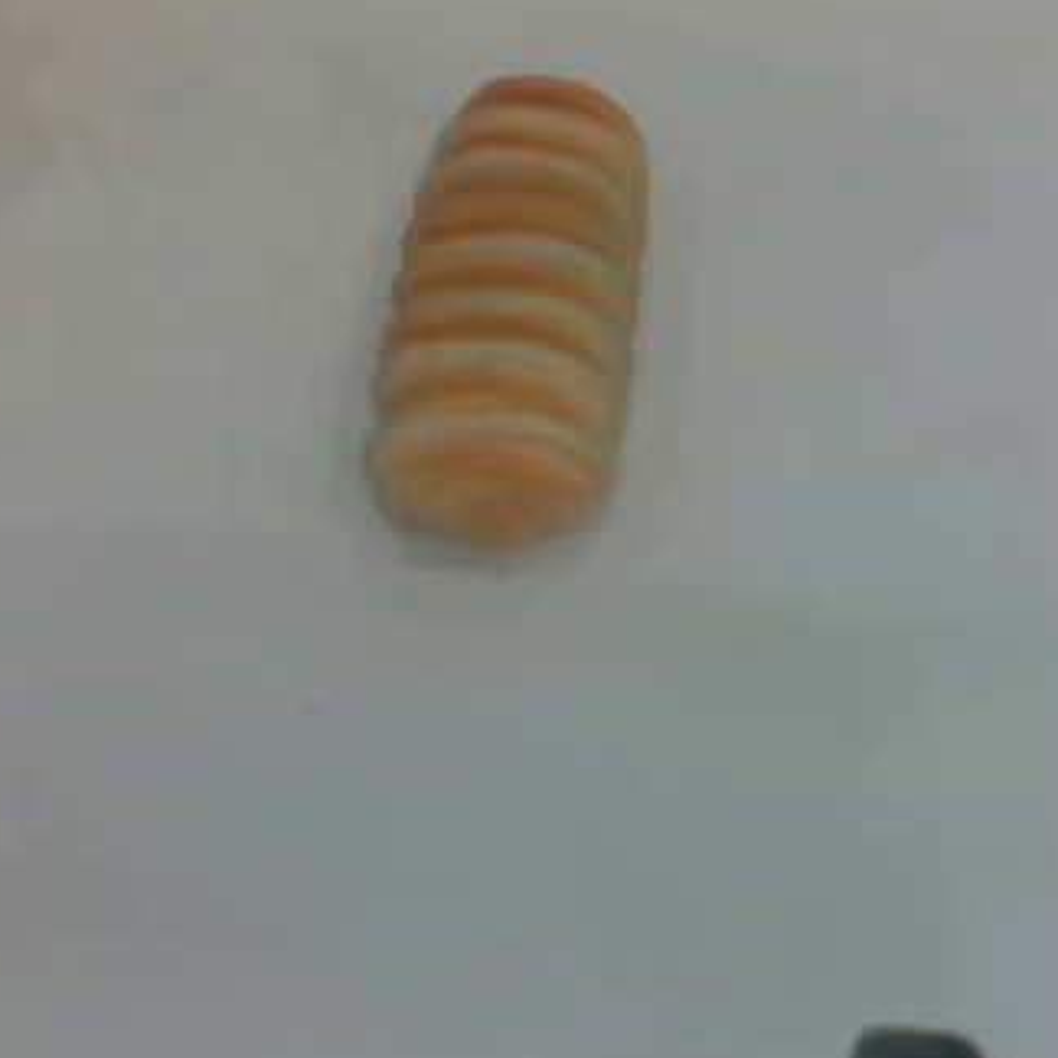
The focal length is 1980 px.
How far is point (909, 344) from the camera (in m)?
0.549
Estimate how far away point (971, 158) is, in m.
0.587
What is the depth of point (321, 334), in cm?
54.4
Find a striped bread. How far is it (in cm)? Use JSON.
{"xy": [504, 360], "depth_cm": 48.8}
